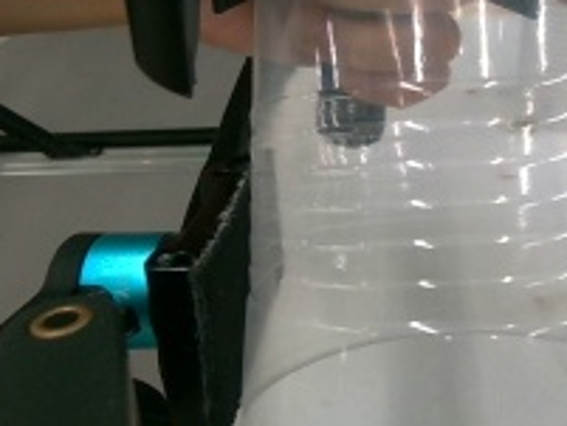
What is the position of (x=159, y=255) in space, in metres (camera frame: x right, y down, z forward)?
(-0.014, 0.005, 0.076)

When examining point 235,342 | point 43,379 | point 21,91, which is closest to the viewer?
point 43,379

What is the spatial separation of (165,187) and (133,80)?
65.0 centimetres

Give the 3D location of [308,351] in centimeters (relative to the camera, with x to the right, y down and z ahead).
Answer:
(0.4, 1.7, 8.0)

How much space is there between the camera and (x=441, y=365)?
2.97 inches

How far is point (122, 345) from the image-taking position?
0.213 feet

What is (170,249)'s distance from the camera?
76 mm

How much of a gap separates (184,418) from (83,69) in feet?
7.476

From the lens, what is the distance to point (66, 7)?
0.302 meters

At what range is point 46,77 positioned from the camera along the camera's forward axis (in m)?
2.183

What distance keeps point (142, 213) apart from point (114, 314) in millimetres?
1453

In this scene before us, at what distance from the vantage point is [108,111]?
1.929 m

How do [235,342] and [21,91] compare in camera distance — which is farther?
[21,91]

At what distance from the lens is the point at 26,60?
2318 millimetres

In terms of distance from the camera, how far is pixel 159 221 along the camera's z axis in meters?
1.456

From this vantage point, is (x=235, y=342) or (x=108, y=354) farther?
(x=235, y=342)
